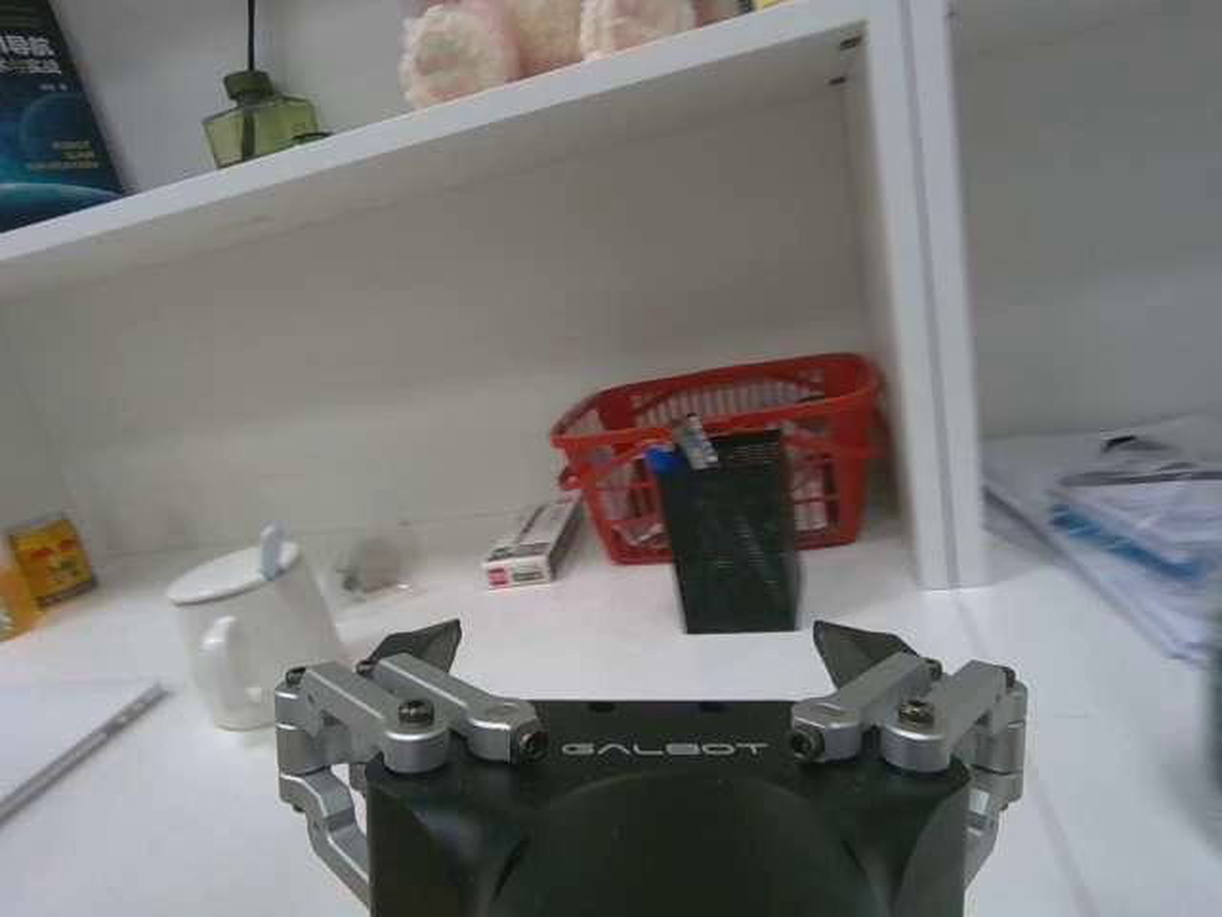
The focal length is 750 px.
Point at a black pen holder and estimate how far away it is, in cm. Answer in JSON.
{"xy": [736, 554], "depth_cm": 44.0}
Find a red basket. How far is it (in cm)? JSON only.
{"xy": [825, 480], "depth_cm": 52.2}
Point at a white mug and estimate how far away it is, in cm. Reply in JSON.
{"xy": [258, 640], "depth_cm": 45.0}
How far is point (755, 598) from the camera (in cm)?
44.6
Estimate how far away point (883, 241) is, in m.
0.43
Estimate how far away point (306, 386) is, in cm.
78.7
